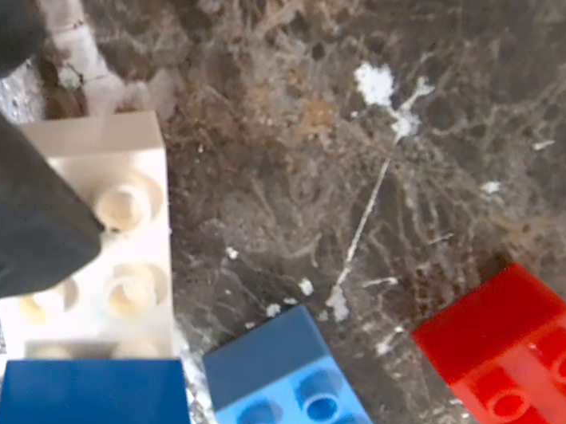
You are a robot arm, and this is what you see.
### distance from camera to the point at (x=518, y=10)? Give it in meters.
From the viewpoint of this photo, the point at (x=518, y=10) is 0.137 m away.

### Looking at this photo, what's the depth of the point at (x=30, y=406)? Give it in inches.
From the lens, the point at (x=30, y=406) is about 3.3 in away.

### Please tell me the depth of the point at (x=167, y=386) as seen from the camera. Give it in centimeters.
The point at (x=167, y=386) appears at a camera distance of 9.3 cm.

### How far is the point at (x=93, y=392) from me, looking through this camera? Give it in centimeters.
The camera sees the point at (x=93, y=392) at a depth of 8.8 cm.

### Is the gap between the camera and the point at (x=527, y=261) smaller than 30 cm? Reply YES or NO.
YES.

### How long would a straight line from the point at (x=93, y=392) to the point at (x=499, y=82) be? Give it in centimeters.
The Euclidean distance from the point at (x=93, y=392) to the point at (x=499, y=82) measures 11.0 cm.

